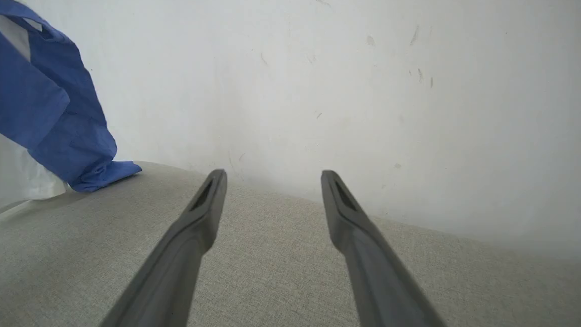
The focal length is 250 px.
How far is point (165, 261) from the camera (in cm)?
6.8
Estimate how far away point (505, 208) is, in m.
0.380
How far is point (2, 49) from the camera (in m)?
0.293
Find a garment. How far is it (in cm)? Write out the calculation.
Location: (24, 87)
Edge pixels: (0, 132), (70, 40)
Size in pixels = sqrt((70 - 0)^2 + (132 - 40)^2) = 116 px
Physical size ≈ 15.9 cm
Distance from the camera = focal length * physical size / size in pixels = 250 * 15.9 / 116 = 34.3 cm
